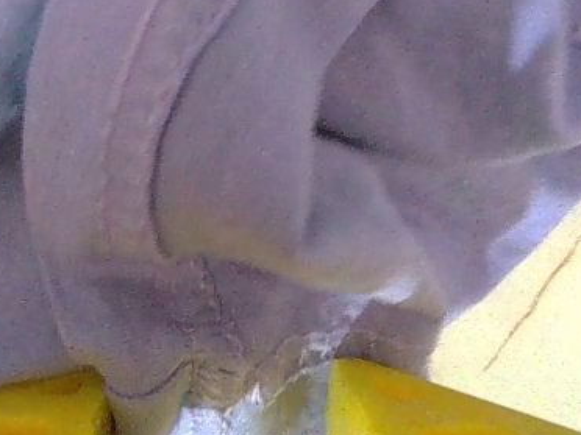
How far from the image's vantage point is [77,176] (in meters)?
0.071

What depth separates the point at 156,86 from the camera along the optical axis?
0.070 metres

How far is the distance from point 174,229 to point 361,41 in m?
0.036

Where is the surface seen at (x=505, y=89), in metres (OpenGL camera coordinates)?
(0.030, 0.018, -0.090)

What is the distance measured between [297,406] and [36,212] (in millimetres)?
49

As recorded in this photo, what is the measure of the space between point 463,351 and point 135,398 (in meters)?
0.072

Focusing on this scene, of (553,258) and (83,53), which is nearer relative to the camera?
(83,53)

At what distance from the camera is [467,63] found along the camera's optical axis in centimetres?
8.8

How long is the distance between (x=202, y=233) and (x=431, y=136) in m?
0.037

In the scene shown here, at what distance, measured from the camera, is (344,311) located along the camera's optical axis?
0.089m

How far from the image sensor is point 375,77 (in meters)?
0.086

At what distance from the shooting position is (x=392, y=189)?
0.297ft

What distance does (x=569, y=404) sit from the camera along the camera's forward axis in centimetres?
13.5

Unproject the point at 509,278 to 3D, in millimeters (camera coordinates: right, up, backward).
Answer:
(42, -12, -125)

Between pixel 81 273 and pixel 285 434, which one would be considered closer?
pixel 81 273

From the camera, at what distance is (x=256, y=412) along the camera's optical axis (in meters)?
0.093

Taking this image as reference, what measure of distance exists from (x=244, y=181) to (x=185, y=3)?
0.87 inches

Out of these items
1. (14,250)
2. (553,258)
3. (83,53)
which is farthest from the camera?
(553,258)

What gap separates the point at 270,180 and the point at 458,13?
0.036 m

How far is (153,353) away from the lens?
0.080m

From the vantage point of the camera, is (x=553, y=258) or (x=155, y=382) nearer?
(x=155, y=382)

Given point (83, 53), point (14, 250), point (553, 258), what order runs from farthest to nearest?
point (553, 258)
point (14, 250)
point (83, 53)

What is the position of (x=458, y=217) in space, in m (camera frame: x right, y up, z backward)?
(0.026, 0.000, -0.100)
